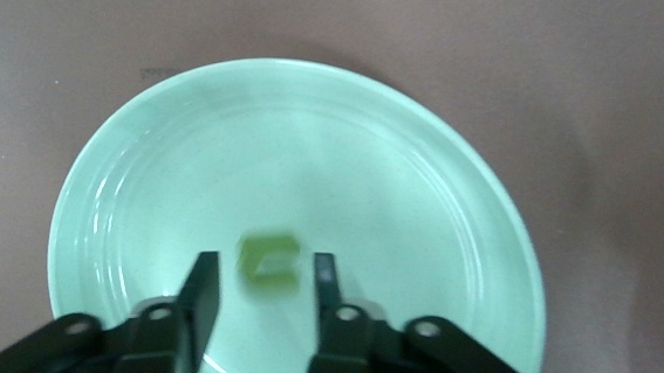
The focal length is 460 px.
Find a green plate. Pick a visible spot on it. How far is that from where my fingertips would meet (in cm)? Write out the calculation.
Where the fingertips would meet: at (264, 295), depth ≈ 16.4 cm
Green plate: at (308, 151), depth ≈ 18.4 cm
Ahead = object depth - fingertip depth = 18.4 - 16.4 = 2.0 cm
Right of the fingertips ≈ 1.7 cm
Down from the fingertips ≈ -5.1 cm
Total distance = sqrt(ahead^2 + right^2 + down^2) = sqrt(2.0^2 + 1.7^2 + (-5.1)^2) = 5.7 cm
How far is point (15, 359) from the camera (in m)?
0.098
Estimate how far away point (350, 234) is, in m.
0.186
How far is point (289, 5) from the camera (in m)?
0.182
